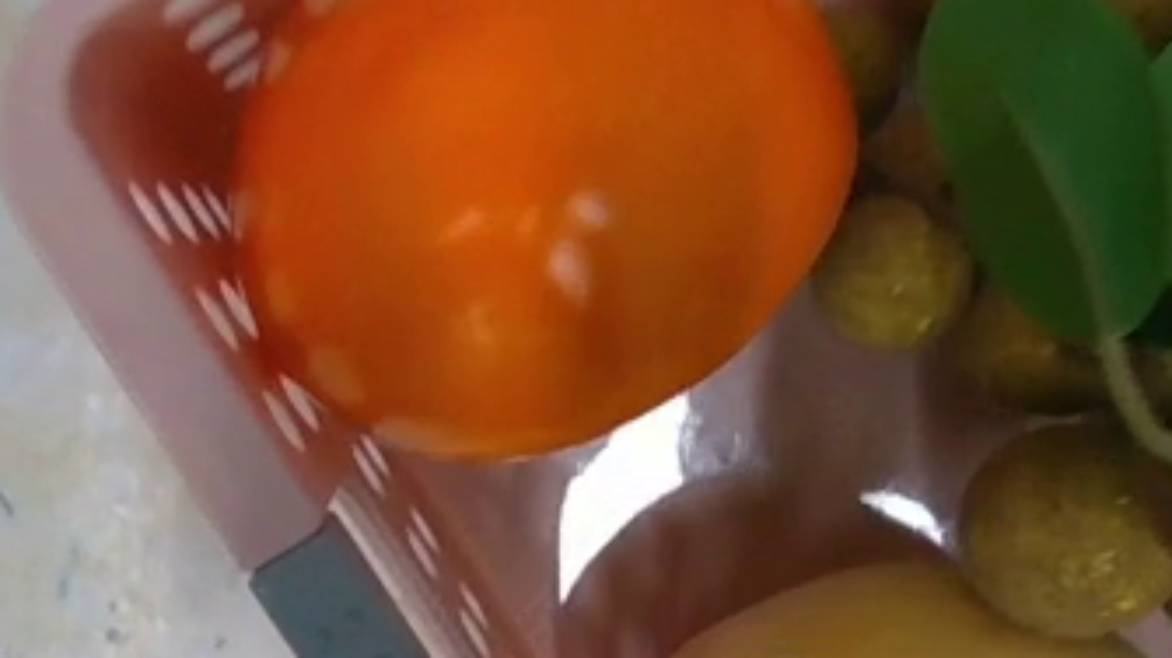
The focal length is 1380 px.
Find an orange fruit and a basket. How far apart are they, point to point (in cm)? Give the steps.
Orange fruit: pixel (544, 166), depth: about 15.0 cm
Basket: pixel (131, 78), depth: about 15.9 cm
Gap across the image: about 4.9 cm
Depth gap = 15.9 - 15.0 = 0.9 cm
Distance = sqrt(gap across the image^2 + depth gap^2) = sqrt(4.9^2 + 0.9^2) = 5.0 cm
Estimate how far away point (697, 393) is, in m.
0.236
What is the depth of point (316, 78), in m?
0.157
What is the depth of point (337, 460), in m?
0.180
